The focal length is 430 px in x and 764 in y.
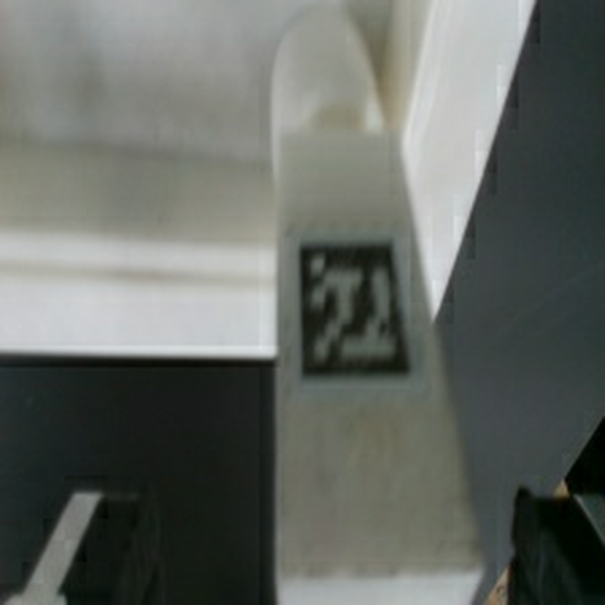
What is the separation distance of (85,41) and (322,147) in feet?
0.25

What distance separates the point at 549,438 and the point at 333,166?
218 millimetres

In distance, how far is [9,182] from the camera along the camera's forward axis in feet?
0.42

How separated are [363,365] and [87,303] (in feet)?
0.32

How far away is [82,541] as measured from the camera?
0.238 feet

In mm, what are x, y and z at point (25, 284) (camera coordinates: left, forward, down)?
(85, 130, -2)

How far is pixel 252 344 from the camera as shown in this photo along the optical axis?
0.15 m

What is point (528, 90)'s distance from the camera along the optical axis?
0.499ft

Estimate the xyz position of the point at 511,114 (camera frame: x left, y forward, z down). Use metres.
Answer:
(-0.074, 0.156, -0.037)

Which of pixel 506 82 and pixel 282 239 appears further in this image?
pixel 506 82

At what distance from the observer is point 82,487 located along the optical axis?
0.746 feet

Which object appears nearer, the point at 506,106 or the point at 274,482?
the point at 506,106

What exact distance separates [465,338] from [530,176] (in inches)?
2.18

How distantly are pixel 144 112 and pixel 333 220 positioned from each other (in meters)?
0.08

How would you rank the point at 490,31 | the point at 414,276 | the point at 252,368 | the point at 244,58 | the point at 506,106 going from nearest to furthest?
the point at 414,276 < the point at 490,31 < the point at 244,58 < the point at 506,106 < the point at 252,368

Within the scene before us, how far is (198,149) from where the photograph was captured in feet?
0.48

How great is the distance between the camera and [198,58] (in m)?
0.13

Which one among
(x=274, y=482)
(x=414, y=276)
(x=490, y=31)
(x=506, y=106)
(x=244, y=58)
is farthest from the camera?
(x=274, y=482)

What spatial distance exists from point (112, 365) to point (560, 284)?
0.20 metres

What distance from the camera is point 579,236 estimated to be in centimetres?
18.6

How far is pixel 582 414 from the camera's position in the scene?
0.25 meters

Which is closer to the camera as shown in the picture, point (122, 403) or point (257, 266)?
point (257, 266)

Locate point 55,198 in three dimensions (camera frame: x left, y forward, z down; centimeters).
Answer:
(7.6, 13.0, -1.7)
